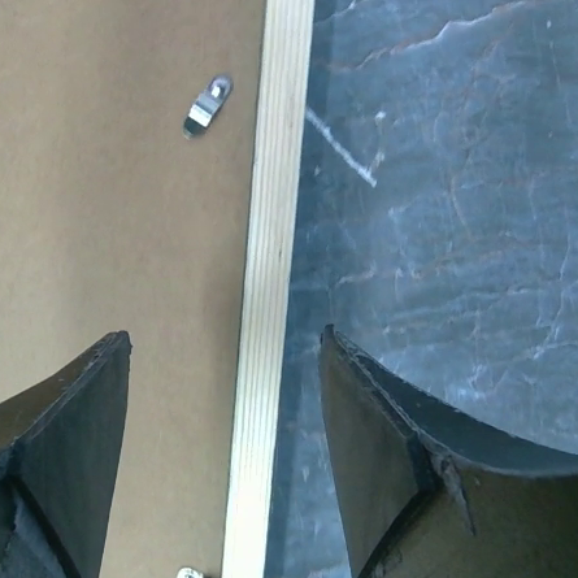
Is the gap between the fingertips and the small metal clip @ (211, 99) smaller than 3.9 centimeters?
no
